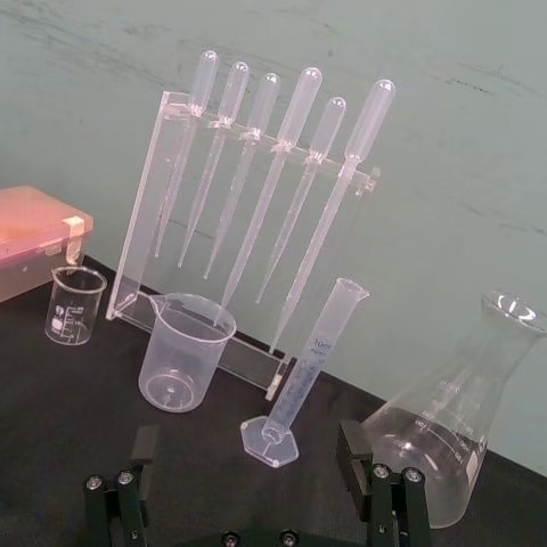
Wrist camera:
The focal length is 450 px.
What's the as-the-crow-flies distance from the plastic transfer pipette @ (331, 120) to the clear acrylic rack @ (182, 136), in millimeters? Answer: 110 millimeters
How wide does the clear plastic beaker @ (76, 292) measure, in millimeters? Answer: 33 millimeters
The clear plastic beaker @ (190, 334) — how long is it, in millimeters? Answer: 82 millimeters
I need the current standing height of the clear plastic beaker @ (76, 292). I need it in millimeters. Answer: 50 millimeters
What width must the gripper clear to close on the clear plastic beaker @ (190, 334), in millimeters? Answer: 49 millimeters
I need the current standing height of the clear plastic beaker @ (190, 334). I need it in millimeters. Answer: 68 millimeters
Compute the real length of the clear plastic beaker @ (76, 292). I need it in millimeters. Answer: 60 millimeters
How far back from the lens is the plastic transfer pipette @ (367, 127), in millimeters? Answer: 292 millimeters
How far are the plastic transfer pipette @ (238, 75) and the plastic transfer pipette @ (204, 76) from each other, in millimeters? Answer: 25 millimeters
